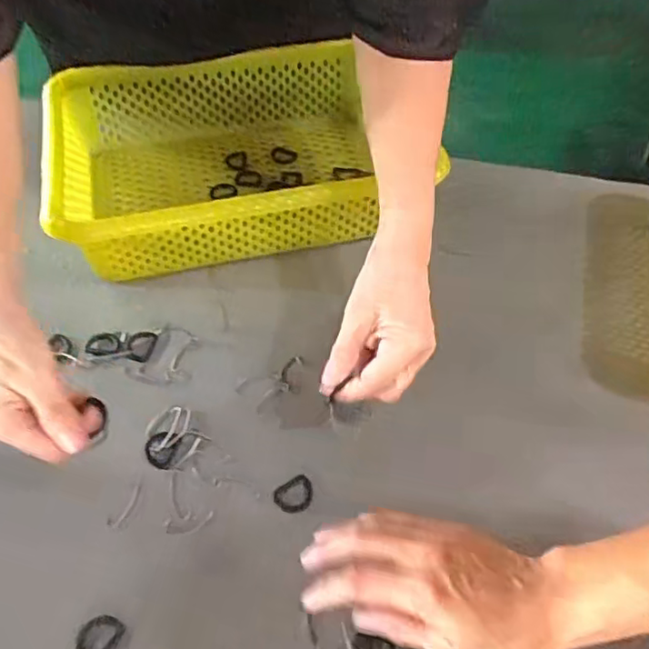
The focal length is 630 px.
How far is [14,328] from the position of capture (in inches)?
16.16

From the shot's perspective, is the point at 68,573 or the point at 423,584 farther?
the point at 68,573

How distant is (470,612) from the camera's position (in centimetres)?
33.6

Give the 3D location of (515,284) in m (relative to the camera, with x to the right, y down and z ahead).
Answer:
(0.193, -0.040, 0.638)

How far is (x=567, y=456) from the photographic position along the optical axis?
0.491 metres

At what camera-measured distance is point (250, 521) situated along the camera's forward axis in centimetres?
44.7

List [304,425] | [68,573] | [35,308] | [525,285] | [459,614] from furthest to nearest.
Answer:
1. [525,285]
2. [35,308]
3. [304,425]
4. [68,573]
5. [459,614]

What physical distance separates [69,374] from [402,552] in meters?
0.309

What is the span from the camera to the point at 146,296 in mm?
579

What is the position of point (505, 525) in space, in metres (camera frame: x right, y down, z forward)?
(0.130, 0.144, 0.454)

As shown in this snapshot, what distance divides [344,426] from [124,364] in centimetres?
19.1

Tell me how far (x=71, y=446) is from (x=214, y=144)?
0.414 metres

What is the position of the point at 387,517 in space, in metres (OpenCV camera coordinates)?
(0.040, 0.121, 0.398)

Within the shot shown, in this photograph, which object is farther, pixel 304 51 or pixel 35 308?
pixel 304 51

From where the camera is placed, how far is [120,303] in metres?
0.572

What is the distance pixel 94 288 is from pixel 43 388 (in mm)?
194

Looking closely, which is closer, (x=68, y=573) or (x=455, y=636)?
(x=455, y=636)

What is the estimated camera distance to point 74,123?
0.671m

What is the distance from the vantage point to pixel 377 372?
0.440 metres

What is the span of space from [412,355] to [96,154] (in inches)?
17.69

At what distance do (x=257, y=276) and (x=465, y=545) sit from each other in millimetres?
316

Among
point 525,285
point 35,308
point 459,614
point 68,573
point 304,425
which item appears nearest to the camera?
point 459,614

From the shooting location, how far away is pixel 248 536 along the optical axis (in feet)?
1.445
